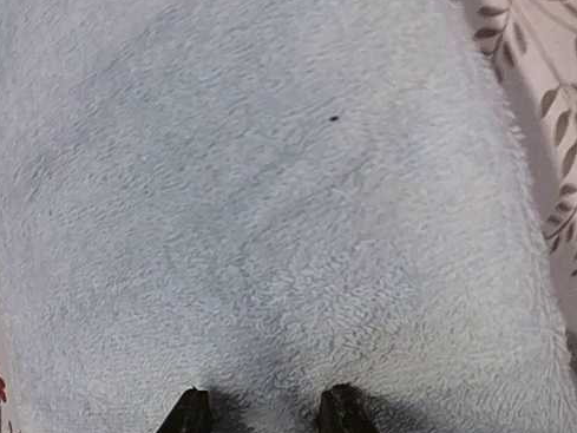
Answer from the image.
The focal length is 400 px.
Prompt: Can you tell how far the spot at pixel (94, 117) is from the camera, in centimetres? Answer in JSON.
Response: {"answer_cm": 11.8}

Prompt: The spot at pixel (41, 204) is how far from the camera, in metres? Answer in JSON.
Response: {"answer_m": 0.125}

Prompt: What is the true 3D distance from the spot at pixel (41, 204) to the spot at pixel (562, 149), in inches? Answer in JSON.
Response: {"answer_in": 6.3}

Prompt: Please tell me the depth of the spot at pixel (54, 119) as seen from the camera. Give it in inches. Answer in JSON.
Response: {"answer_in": 4.9}

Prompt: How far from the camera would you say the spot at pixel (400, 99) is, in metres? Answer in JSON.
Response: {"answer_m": 0.090}

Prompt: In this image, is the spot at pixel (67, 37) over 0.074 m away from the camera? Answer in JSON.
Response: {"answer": true}

